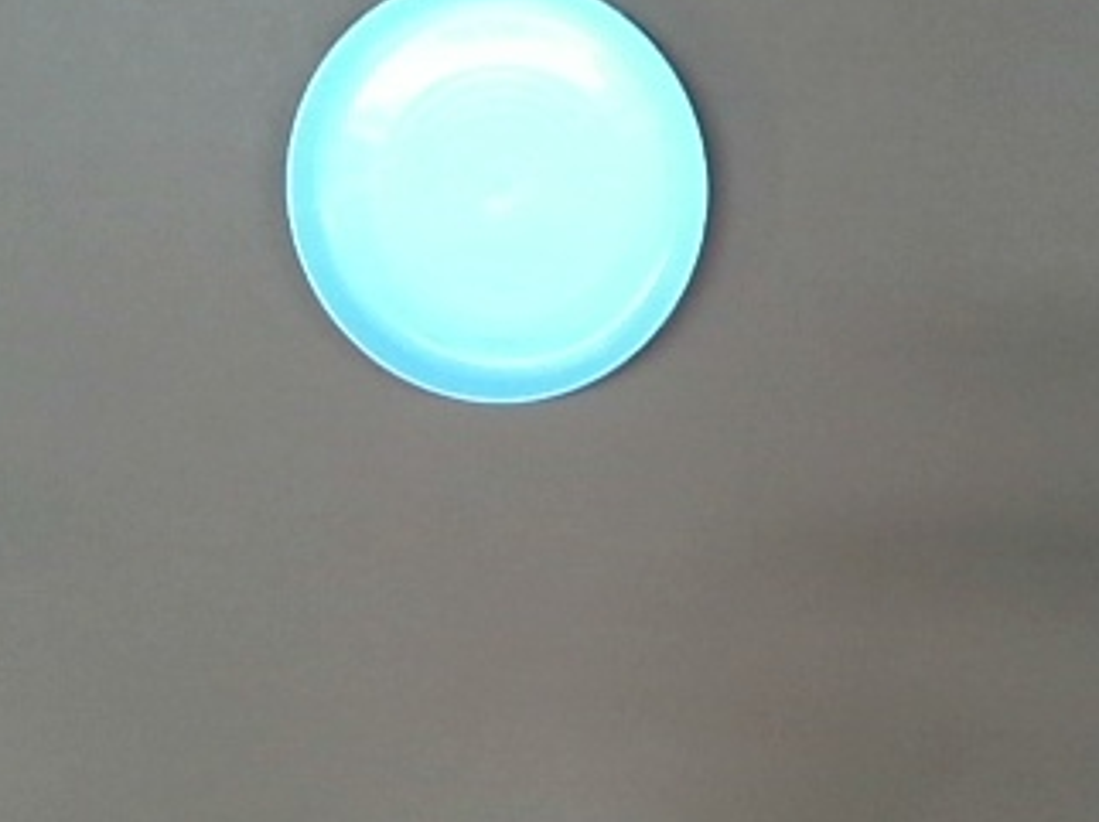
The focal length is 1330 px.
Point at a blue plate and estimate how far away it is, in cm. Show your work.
Position in the image: (503, 189)
Opposite edges: (284, 187), (708, 187)
Size in the image = 708 − 284 = 424 px
True size ≈ 18.6 cm
Distance from the camera = focal length × true size / size in the image = 1330 × 18.6 / 424 = 58.3 cm
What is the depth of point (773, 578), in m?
0.62
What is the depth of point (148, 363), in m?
0.62
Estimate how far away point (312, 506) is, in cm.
63.2
